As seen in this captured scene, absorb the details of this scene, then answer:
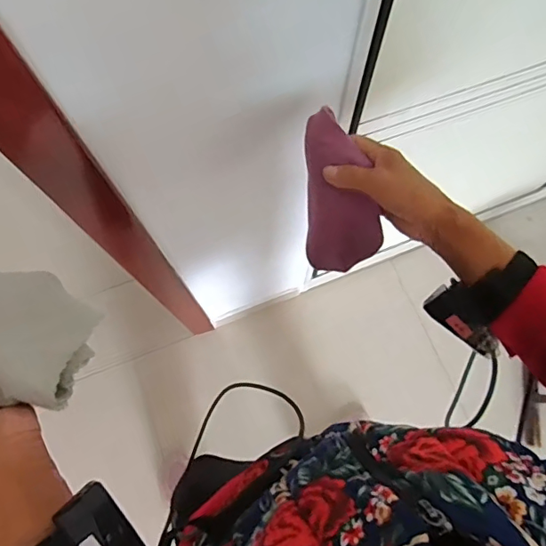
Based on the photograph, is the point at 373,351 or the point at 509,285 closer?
the point at 509,285

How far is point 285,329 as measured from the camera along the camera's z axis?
1.447 metres

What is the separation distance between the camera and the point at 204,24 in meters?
0.459

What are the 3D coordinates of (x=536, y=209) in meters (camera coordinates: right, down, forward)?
(0.793, -0.199, 1.457)

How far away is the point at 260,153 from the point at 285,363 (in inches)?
36.44

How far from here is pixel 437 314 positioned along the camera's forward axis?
0.470 m

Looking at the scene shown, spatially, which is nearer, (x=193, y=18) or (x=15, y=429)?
(x=15, y=429)

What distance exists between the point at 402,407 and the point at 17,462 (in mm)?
1117

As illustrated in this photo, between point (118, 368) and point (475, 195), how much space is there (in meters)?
1.143

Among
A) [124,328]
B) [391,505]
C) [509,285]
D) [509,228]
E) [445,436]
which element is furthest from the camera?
[509,228]

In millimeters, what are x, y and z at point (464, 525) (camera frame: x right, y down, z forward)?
(84, 107, 225)

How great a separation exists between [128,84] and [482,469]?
456 millimetres

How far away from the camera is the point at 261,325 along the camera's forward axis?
1.452 metres

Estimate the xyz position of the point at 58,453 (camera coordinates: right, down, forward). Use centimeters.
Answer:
(-48.5, 39.9, 119.5)

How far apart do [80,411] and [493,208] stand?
1.289 m

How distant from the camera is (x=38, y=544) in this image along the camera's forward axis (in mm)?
351

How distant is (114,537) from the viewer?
346 mm

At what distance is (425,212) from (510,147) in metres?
1.105

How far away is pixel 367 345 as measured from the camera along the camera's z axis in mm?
1399

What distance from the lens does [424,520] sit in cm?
22.7

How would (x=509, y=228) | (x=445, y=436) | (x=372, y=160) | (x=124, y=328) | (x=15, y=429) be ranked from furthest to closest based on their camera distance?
(x=509, y=228), (x=124, y=328), (x=372, y=160), (x=15, y=429), (x=445, y=436)

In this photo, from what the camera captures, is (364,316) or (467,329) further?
(364,316)

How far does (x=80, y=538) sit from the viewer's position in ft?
1.127
